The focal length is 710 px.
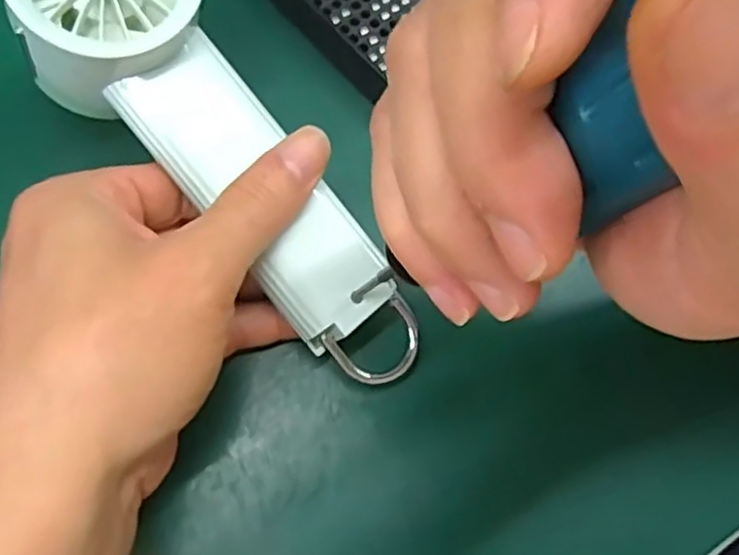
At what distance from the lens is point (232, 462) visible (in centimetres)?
26.0

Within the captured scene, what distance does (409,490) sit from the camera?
266 mm

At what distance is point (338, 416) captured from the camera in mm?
267

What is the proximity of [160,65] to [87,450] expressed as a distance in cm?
12.7

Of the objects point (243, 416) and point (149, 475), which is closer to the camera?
point (149, 475)

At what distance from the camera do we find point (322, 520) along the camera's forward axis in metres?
0.258

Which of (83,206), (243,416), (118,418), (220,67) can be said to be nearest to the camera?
(118,418)

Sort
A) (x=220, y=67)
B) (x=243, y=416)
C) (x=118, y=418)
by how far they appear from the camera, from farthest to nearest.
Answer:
(x=243, y=416), (x=220, y=67), (x=118, y=418)

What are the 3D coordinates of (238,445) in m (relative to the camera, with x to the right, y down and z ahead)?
(-0.048, 0.061, 0.262)

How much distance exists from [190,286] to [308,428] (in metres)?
0.091

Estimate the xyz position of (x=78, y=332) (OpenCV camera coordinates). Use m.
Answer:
(-0.076, 0.014, 0.183)

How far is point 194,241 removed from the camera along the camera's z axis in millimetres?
199

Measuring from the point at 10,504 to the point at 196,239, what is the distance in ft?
0.267

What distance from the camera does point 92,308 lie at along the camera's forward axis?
18.5cm

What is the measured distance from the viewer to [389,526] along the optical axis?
0.858 feet

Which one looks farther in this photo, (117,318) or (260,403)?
(260,403)

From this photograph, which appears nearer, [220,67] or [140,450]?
[140,450]

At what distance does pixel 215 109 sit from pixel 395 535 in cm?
16.2

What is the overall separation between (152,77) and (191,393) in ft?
0.354

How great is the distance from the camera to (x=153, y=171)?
0.239 meters

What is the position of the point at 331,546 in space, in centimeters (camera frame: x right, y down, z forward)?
(-1.4, 9.4, 25.6)

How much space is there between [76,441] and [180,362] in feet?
0.105

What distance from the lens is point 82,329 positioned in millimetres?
183
